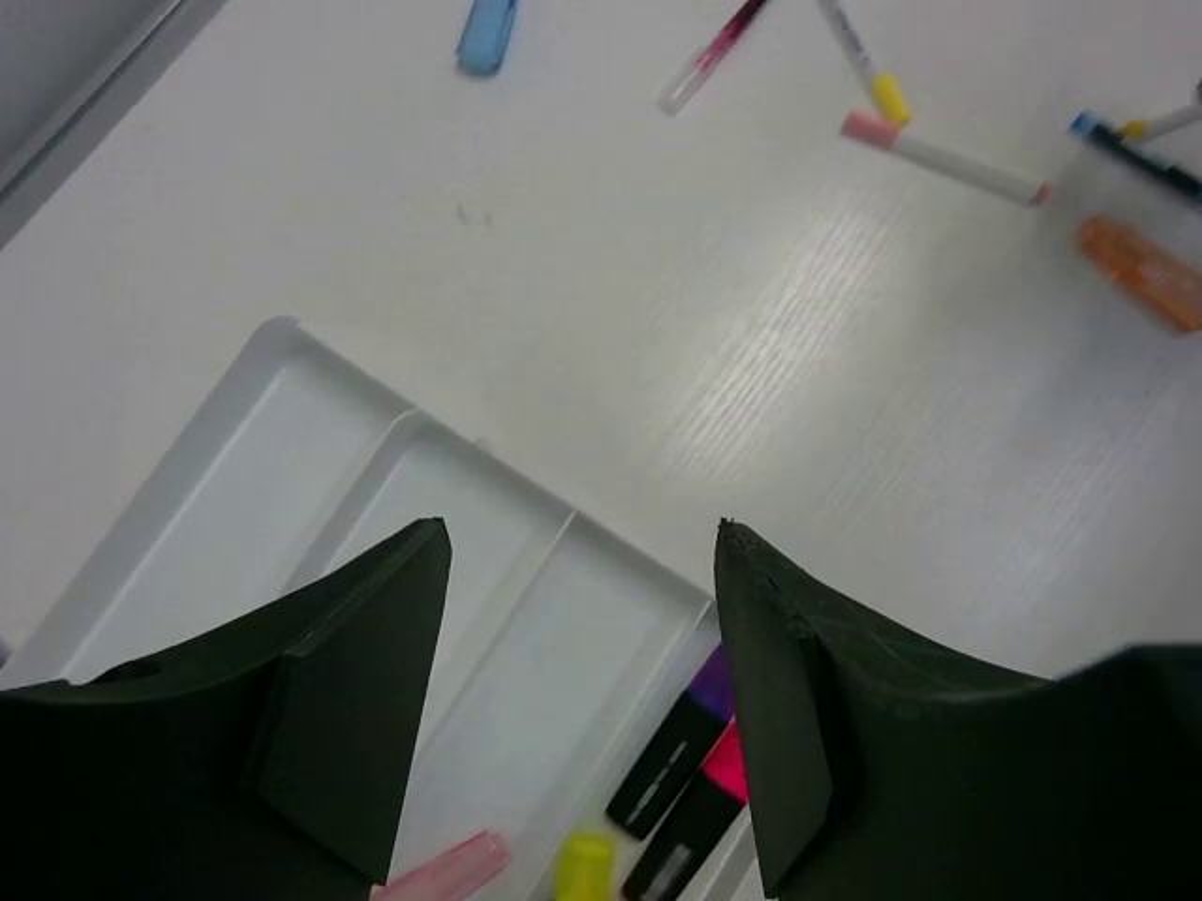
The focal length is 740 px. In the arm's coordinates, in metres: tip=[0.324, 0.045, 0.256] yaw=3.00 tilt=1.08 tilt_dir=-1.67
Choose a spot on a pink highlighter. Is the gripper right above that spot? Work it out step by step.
Pink highlighter: pixel (461, 871)
Going straight down, the gripper lands at: (638, 581)
Error right in the image ≈ -0.091 m
Error up in the image ≈ -0.141 m
Image right, in the arm's axes = (cos(yaw), sin(yaw)) = (cos(3.00), sin(3.00)) = (-0.990, 0.141)
Image up, in the arm's axes = (-sin(yaw), cos(yaw)) = (-0.141, -0.990)
Move = error right × image right + error up × image up = -0.091 × (-0.990, 0.141) + (-0.141) × (-0.141, -0.990) = (0.110, 0.127) m
Target = tip + move = (0.324, 0.045) + (0.110, 0.127) = (0.434, 0.172) m
Length of the move = √(0.110² + 0.127²) = 0.168 m
Lined up (within 0.02 m)? 0.168 ≥ 0.02, so no
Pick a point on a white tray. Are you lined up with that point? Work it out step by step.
White tray: pixel (573, 639)
Going straight down, the gripper lands at: (638, 581)
Error right in the image ≈ -0.035 m
Error up in the image ≈ -0.029 m
Image right, in the arm's axes = (cos(yaw), sin(yaw)) = (cos(3.00), sin(3.00)) = (-0.990, 0.141)
Image up, in the arm's axes = (-sin(yaw), cos(yaw)) = (-0.141, -0.990)
Move = error right × image right + error up × image up = -0.035 × (-0.990, 0.141) + (-0.029) × (-0.141, -0.990) = (0.039, 0.024) m
Target = tip + move = (0.324, 0.045) + (0.039, 0.024) = (0.363, 0.069) m
Length of the move = √(0.039² + 0.024²) = 0.046 m
Lined up (within 0.02 m)? 0.046 ≥ 0.02, so no
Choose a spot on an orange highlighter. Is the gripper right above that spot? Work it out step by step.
Orange highlighter: pixel (1137, 263)
Going straight down, the gripper lands at: (638, 581)
Error right in the image ≈ 0.283 m
Error up in the image ≈ 0.171 m
Image right, in the arm's axes = (cos(yaw), sin(yaw)) = (cos(3.00), sin(3.00)) = (-0.990, 0.141)
Image up, in the arm's axes = (-sin(yaw), cos(yaw)) = (-0.141, -0.990)
Move = error right × image right + error up × image up = 0.283 × (-0.990, 0.141) + 0.171 × (-0.141, -0.990) = (-0.304, -0.129) m
Target = tip + move = (0.324, 0.045) + (-0.304, -0.129) = (0.020, -0.084) m
Length of the move = √((-0.304)² + (-0.129)²) = 0.330 m
Lined up (within 0.02 m)? 0.330 ≥ 0.02, so no
